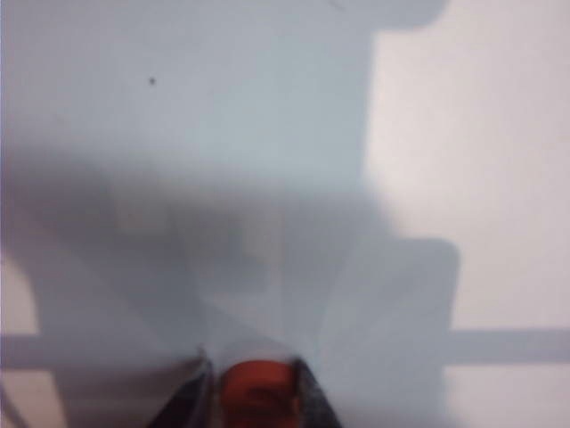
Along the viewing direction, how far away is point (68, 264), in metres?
I'd estimate 0.079 m.
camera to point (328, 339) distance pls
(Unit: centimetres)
About 8.6 cm.
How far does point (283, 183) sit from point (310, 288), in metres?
Around 0.023 m, point to point.
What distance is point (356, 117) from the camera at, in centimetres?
Close to 6.8 cm.
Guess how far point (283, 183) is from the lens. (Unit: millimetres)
72 mm from the camera.
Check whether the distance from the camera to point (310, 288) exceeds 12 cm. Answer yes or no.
No.
